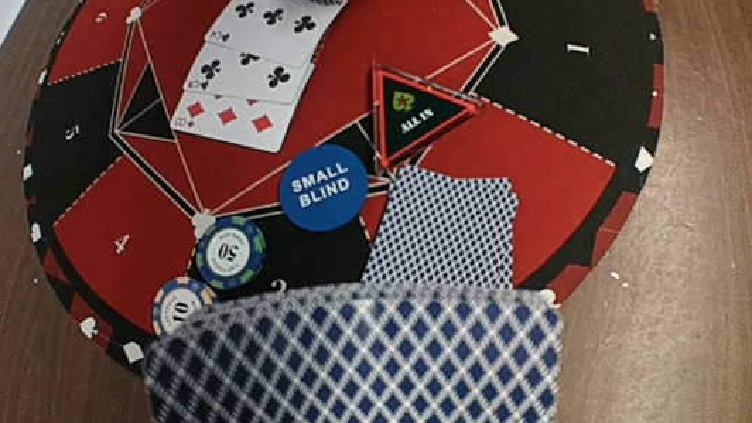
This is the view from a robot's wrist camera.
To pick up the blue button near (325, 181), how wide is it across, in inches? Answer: Width-wise, the blue button near (325, 181) comes in at 1.9in.
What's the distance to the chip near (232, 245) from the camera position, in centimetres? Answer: The camera is separated from the chip near (232, 245) by 24.7cm.
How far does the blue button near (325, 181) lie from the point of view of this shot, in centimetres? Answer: The distance from the camera to the blue button near (325, 181) is 25.1cm.
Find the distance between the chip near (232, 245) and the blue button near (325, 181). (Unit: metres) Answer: The real-world distance between the chip near (232, 245) and the blue button near (325, 181) is approximately 0.061m.
